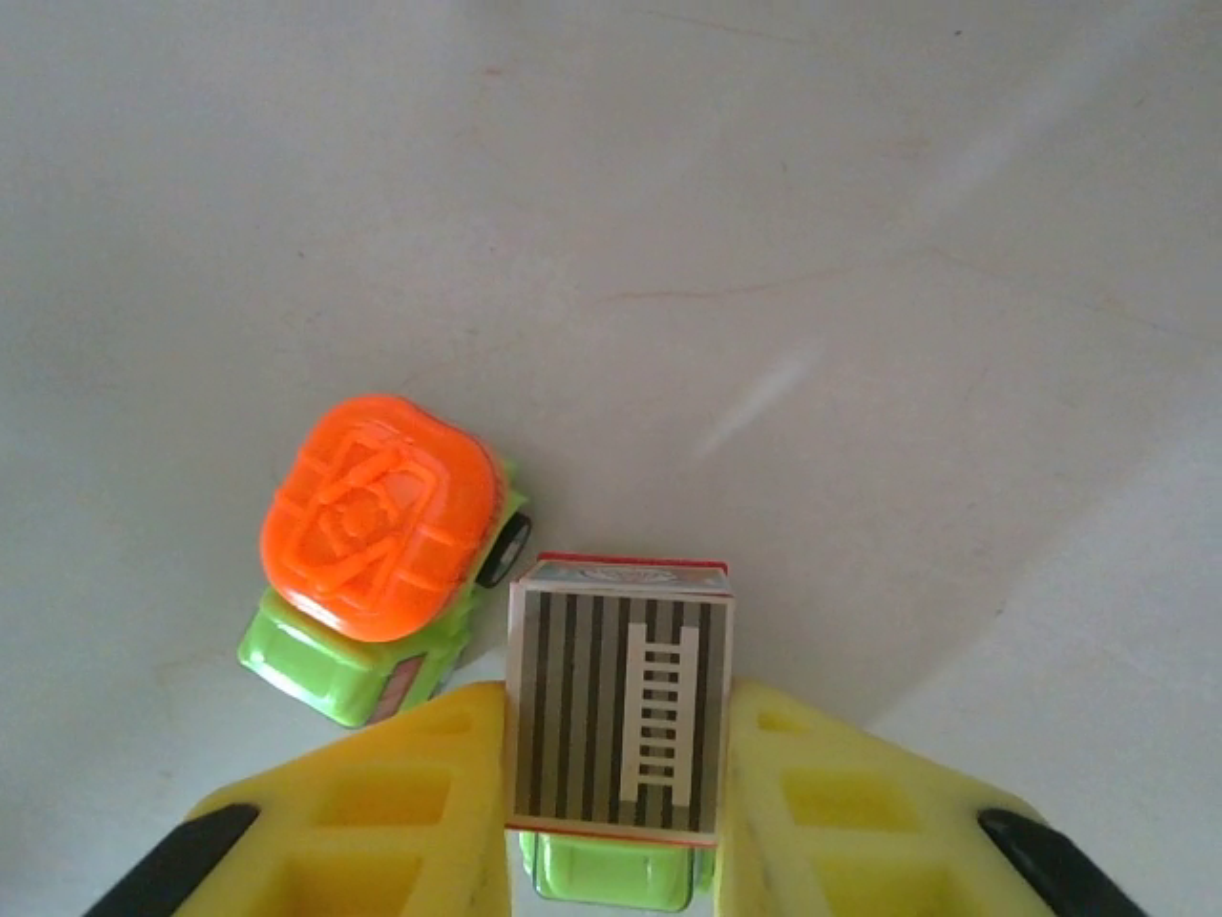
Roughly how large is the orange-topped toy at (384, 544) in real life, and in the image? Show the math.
True size ≈ 4.1 cm
Edges: (298, 696), (452, 427)
Apparent size = √((452 − 298)² + (696 − 427)²) = 310 px
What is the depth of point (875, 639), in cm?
11.7
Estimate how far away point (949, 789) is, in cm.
6.6
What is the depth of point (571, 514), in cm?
12.3
